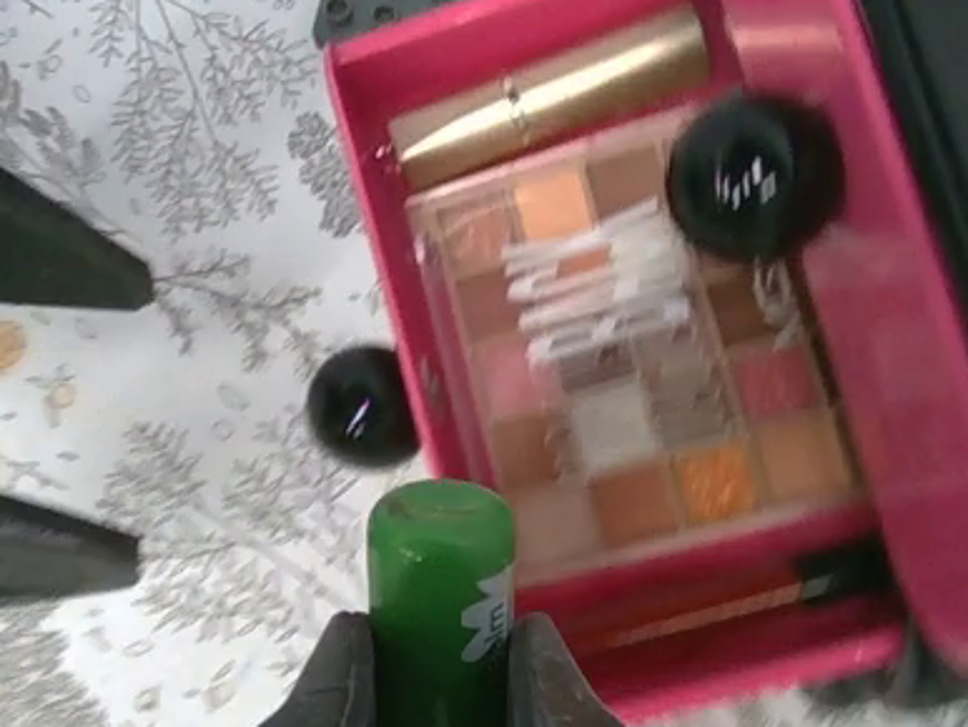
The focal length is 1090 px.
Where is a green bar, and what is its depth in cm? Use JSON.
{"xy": [445, 520], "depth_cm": 13.2}
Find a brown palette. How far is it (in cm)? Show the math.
Location: (650, 439)
Opposite edges: (567, 146), (685, 537)
Size in the image = √((685 - 567)² + (537 - 146)²) = 408 px
Physical size ≈ 10.1 cm
Distance = focal length · physical size / size in the image = 1090 · 10.1 / 408 = 27.0 cm
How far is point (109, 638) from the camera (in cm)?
33.8
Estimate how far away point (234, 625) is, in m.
0.335
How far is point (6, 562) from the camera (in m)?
0.197
